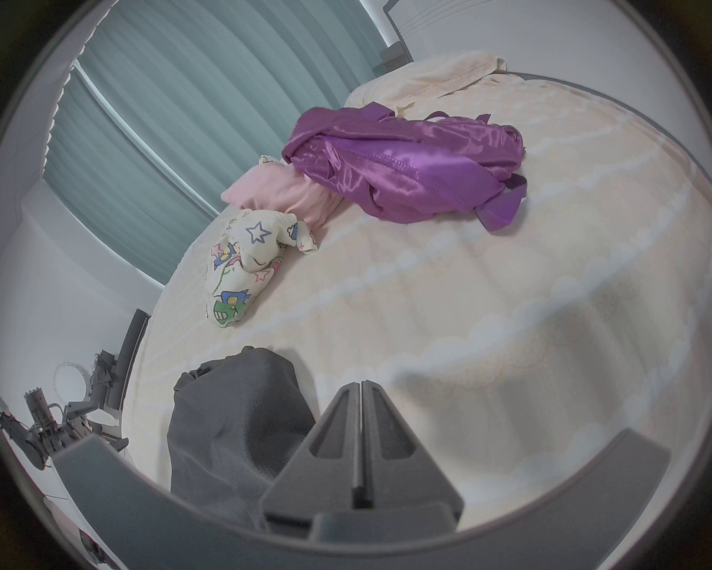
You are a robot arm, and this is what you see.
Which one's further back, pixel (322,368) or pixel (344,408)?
pixel (322,368)

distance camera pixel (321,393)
124 mm

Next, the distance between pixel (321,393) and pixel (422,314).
89 mm

